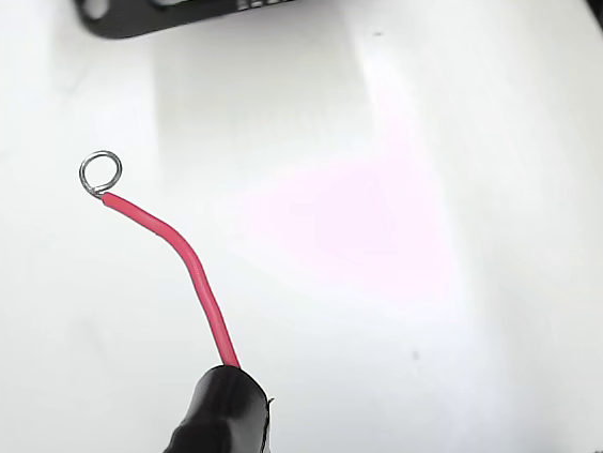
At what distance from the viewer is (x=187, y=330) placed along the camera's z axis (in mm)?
277

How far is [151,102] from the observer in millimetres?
332

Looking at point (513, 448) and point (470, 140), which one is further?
point (470, 140)

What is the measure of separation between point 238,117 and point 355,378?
0.128m

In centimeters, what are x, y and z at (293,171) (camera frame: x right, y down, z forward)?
(-0.3, -2.3, 30.6)

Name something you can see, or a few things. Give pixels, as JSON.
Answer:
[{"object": "red wire", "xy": [194, 262]}, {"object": "ring terminal", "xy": [101, 172]}]

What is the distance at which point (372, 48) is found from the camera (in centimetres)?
33.3

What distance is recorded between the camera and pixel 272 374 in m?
0.266

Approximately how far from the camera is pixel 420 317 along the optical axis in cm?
27.0

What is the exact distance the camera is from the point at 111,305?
286mm

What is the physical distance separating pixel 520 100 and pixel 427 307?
0.356ft

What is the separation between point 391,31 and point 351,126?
5.9 centimetres

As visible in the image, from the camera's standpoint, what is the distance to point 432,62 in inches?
12.84

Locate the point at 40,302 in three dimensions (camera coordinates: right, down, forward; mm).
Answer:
(-110, 32, 289)

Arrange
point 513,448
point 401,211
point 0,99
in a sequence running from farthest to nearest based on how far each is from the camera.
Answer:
point 0,99 → point 401,211 → point 513,448

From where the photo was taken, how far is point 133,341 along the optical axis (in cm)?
27.7

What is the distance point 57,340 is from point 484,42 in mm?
233

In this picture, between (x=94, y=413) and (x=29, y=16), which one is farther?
(x=29, y=16)
